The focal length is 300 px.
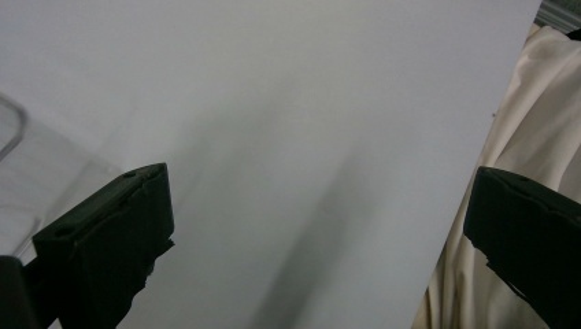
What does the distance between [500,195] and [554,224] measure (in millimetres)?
13

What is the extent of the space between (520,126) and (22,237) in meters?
0.349

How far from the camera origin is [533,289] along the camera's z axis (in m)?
0.070

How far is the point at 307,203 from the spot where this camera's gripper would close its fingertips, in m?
0.076

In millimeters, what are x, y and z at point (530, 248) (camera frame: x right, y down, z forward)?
(56, 20, 69)

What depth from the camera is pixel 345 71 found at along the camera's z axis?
0.217m

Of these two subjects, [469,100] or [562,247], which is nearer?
[562,247]

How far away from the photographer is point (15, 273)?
0.163 ft

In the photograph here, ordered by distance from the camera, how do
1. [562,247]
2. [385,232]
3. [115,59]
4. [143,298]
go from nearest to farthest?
1. [562,247]
2. [143,298]
3. [385,232]
4. [115,59]

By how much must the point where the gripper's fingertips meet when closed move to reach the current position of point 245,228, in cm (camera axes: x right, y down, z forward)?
(-3.7, 3.1, 6.7)

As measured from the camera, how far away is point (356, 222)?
0.186 metres

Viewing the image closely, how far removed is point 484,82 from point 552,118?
0.189 ft

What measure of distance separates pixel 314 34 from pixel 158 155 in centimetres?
14.2

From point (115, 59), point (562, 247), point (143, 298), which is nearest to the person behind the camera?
point (562, 247)

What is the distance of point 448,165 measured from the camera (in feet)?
0.660

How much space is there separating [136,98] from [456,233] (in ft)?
0.766

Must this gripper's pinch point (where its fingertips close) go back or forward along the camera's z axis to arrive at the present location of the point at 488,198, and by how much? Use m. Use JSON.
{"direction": "back", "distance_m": 0.034}

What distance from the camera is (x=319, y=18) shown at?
0.229 meters

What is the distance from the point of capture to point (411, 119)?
20.9 cm

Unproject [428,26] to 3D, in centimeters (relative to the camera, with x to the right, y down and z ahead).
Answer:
(10.9, -10.9, 23.3)

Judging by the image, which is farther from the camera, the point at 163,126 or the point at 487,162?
the point at 487,162

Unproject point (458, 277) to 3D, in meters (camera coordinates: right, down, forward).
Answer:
(0.110, 0.074, 0.194)

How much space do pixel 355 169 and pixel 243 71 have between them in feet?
0.341

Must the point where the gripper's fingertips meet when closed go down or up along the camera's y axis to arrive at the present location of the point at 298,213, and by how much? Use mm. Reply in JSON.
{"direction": "down", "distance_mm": 23}

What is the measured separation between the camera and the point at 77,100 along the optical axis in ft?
0.643

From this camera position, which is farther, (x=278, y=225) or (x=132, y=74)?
(x=132, y=74)

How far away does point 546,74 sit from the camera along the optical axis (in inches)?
9.94
